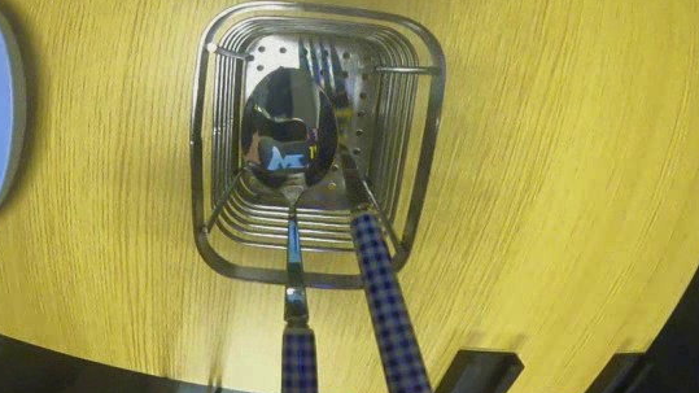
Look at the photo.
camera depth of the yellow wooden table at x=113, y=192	23.4 cm.
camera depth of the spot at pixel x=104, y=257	24.6 cm.
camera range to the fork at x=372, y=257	14.6 cm.
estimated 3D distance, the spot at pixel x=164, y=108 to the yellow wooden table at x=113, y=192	6.9 cm.
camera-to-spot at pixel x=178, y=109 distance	22.4 cm.
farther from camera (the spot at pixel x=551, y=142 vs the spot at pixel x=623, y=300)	The spot at pixel x=623, y=300.
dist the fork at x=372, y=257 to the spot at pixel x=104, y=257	19.8 cm.
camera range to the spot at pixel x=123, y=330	26.3 cm.
